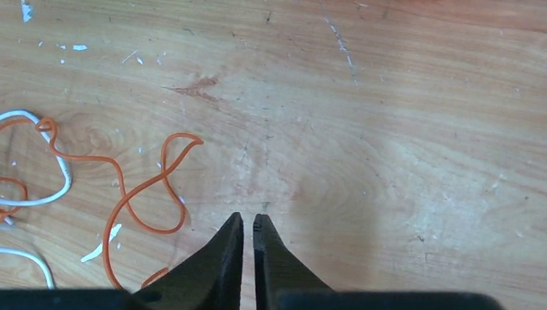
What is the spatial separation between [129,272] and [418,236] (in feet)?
0.481

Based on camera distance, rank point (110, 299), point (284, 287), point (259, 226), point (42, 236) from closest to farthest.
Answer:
point (110, 299)
point (284, 287)
point (259, 226)
point (42, 236)

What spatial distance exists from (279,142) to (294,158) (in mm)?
10

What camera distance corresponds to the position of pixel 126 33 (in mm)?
206

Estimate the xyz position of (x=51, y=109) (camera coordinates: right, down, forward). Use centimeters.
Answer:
(-12.3, -2.5, 21.9)

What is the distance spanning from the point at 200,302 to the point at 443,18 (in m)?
0.154

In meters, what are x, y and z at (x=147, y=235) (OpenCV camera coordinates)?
(-0.066, 0.042, 0.204)

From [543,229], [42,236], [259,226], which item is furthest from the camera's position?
[42,236]

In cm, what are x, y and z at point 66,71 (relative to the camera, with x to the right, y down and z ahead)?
(-11.3, -4.5, 21.6)

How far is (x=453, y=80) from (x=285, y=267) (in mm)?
119

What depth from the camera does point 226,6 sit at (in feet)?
0.632

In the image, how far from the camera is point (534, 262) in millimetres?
160

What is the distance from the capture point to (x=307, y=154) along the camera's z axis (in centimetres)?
18.3

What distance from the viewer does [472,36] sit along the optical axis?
16.6 centimetres

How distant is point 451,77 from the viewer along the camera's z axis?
6.60 inches

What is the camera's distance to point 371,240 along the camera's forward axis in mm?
176

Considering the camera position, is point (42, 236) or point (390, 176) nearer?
point (390, 176)

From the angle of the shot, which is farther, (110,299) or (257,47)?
(257,47)

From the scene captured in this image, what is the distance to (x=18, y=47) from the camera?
224 mm

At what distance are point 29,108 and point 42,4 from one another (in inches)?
2.29

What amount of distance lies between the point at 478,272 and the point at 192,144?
141mm

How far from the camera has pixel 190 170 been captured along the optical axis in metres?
0.198

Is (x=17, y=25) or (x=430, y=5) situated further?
(x=17, y=25)
